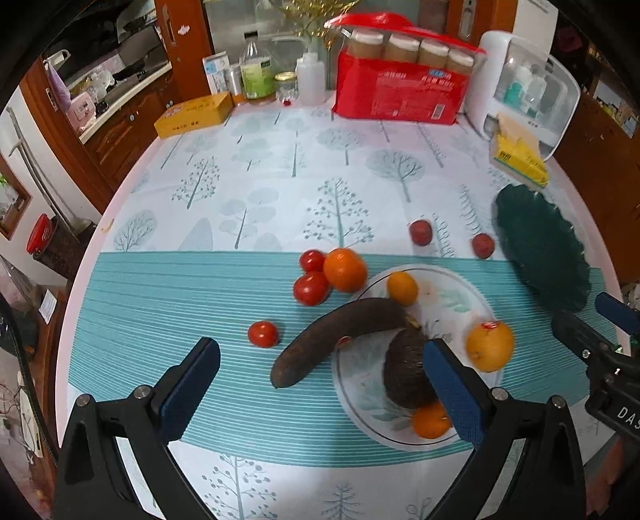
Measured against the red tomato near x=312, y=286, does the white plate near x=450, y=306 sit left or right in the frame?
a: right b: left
a
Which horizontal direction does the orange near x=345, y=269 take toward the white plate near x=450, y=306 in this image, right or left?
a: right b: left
a
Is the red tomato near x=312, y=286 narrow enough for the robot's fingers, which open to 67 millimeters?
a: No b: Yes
b
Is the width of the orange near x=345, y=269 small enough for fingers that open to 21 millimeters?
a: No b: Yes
a
